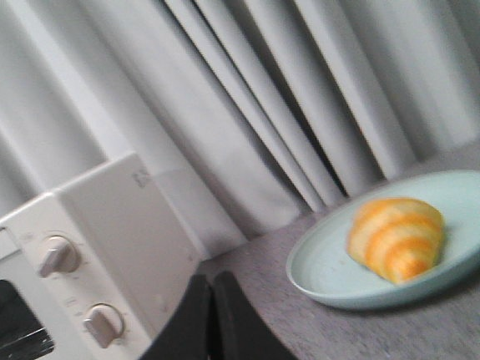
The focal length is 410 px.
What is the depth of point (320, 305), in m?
0.38
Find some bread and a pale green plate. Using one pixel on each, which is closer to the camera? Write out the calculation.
Bread: pixel (396, 237), depth: about 33.9 cm
Pale green plate: pixel (321, 281), depth: about 40.7 cm
Comparison: 33.9 < 40.7
Answer: bread
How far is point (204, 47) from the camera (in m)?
0.58
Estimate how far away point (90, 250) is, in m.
0.37
